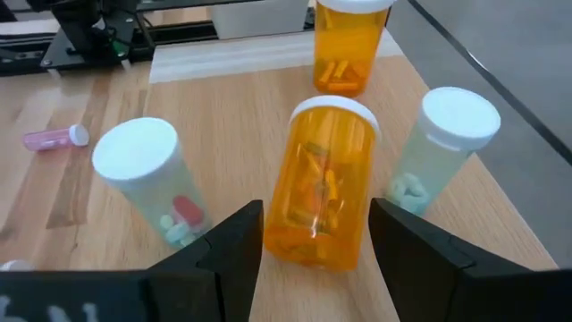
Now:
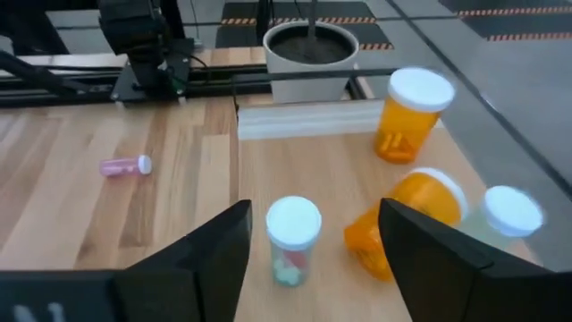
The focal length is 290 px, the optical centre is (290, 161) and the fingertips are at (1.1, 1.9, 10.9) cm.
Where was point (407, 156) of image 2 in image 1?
[354, 87]
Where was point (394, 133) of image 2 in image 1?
[337, 61]
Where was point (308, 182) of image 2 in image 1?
[228, 126]
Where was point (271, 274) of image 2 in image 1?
[160, 235]
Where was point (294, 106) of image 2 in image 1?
[224, 42]
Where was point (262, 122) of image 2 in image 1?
[181, 61]
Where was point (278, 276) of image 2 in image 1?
[168, 237]
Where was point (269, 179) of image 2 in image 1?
[180, 126]
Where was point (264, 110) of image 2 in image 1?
[185, 48]
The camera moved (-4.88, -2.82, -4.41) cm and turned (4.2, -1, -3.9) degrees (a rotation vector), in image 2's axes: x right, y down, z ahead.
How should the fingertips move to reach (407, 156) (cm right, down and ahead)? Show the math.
Same point in image 1: (354, 87)
Lens distortion: small
With the camera's turn undone = (354, 87) rotated by (-4.2, 1, 3.9) degrees = (362, 114)
Disparity in x = 362 - 407 = -45 px
Pixels from centre = 362 - 290 = 72 px
Depth = (focal length * move right - pixels from centre * move ahead) / disparity = (290 * (-4.88) - 72 * (-4.41)) / (-45) = (-1415.2 - (-317.52)) / (-45) = -1097.68 / (-45) = 24.4 cm
Right of the camera ~ 10.0 cm
Down from the camera ~ -0.4 cm
Offset = (right, down, depth) - fingertips = (10.0, -0.4, 24.4) - (1.1, 1.9, 10.9) = (8.9, -2.3, 13.5) cm
Between the fingers? no
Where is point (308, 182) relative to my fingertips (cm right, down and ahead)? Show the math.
Same point in image 1: (228, 126)
Lens distortion: small
With the camera's turn undone = (228, 126) rotated by (-4.2, 1, 3.9) degrees = (235, 144)
Disparity in x = 235 - 308 = -73 px
Pixels from centre = 235 - 290 = -55 px
Depth = (focal length * move right - pixels from centre * move ahead) / disparity = (290 * (-4.88) - (-55) * (-4.41)) / (-73) = (-1415.2 - 242.55) / (-73) = -1657.75 / (-73) = 22.7 cm
Right of the camera = (x - centre x) * depth / focal length = (308 - 290) * 22.7 / 290 = 1.4 cm
Down from the camera = (y - centre y) * depth / focal length = (182 - 161) * 22.7 / 290 = 1.6 cm
Offset = (right, down, depth) - fingertips = (1.4, 1.6, 22.7) - (1.1, 1.9, 10.9) = (0.3, -0.3, 11.8) cm
Between the fingers? no
